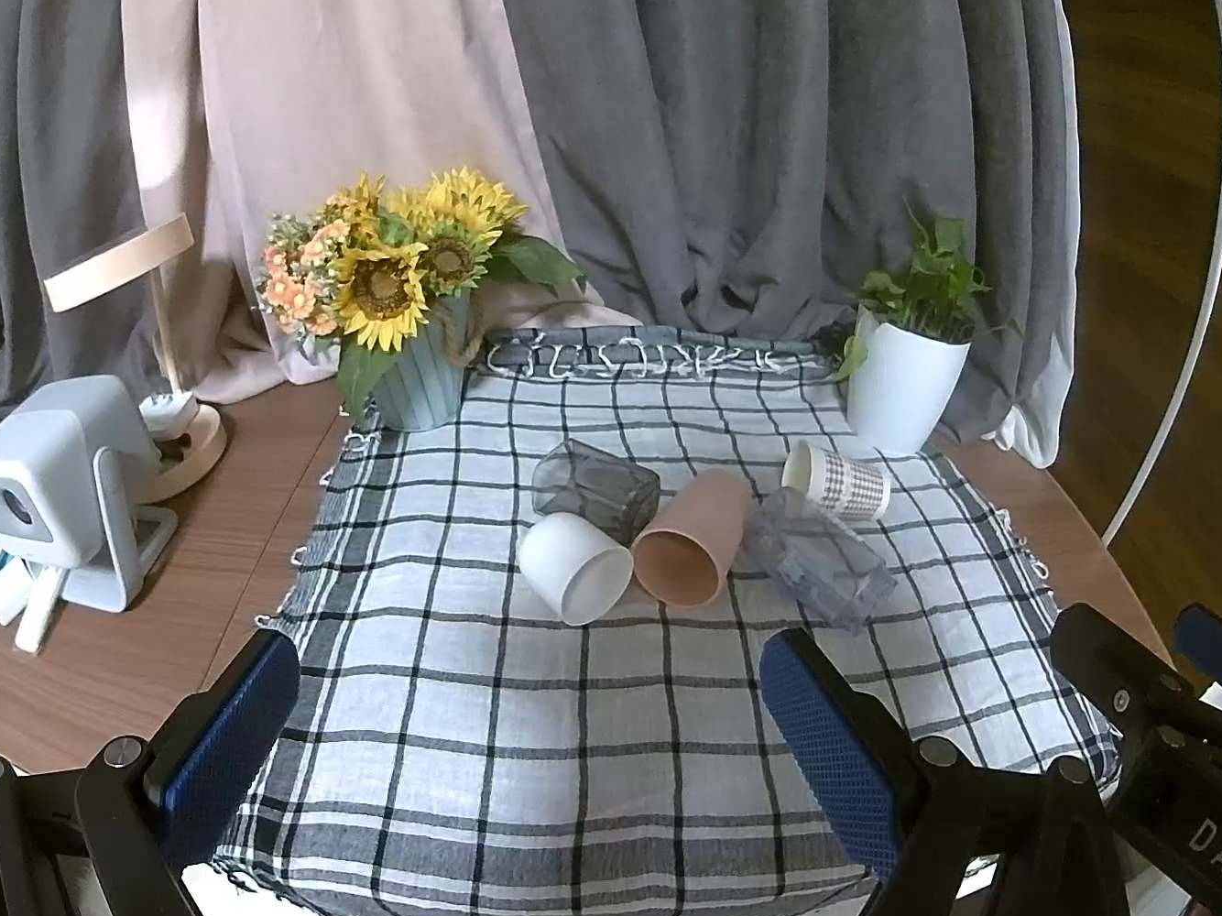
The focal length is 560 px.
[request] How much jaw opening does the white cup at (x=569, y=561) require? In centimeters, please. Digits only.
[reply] 8.4
